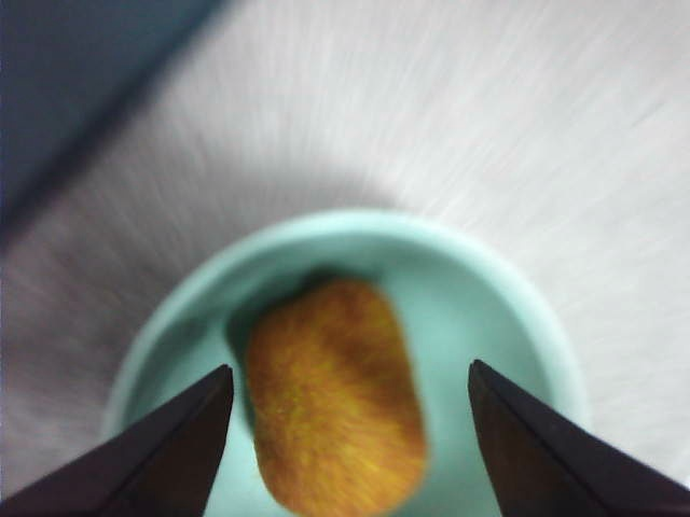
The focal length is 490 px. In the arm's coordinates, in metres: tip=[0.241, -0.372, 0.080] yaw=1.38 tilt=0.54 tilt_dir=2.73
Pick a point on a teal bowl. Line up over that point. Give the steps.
Teal bowl: pixel (466, 307)
Where the gripper would land: (352, 374)
Gap right in the picture ≈ 0.035 m
Gap up in the picture ≈ 0.018 m
Picture right, in the arm's axes = (cos(yaw), sin(yaw)) = (cos(1.38), sin(1.38)) = (0.190, 0.982)
Picture up, in the arm's axes = (-sin(yaw), cos(yaw)) = (-0.982, 0.190)
Move = gap right × picture right + gap up × picture up = 0.035 × (0.190, 0.982) + 0.018 × (-0.982, 0.190) = (-0.011, 0.038) m
Target = tip + move = (0.241, -0.372) + (-0.011, 0.038) = (0.230, -0.334) m
Length of the move = √((-0.011)² + 0.038²) = 0.040 m
Lined up already (within 0.02 m)? 0.040 ≥ 0.02, so no
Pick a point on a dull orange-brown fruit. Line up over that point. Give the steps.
Dull orange-brown fruit: pixel (341, 446)
Where the gripper would land: (352, 374)
Gap right in the picture ≈ -0.003 m
Gap up in the picture ≈ -0.019 m
Picture right, in the arm's axes = (cos(yaw), sin(yaw)) = (cos(1.38), sin(1.38)) = (0.190, 0.982)
Picture up, in the arm's axes = (-sin(yaw), cos(yaw)) = (-0.982, 0.190)
Move = gap right × picture right + gap up × picture up = -0.003 × (0.190, 0.982) + (-0.019) × (-0.982, 0.190) = (0.018, -0.007) m
Target = tip + move = (0.241, -0.372) + (0.018, -0.007) = (0.259, -0.379) m
Length of the move = √(0.018² + (-0.007)²) = 0.019 m
Lined up already (within 0.02 m)? 0.019 < 0.02, so yes
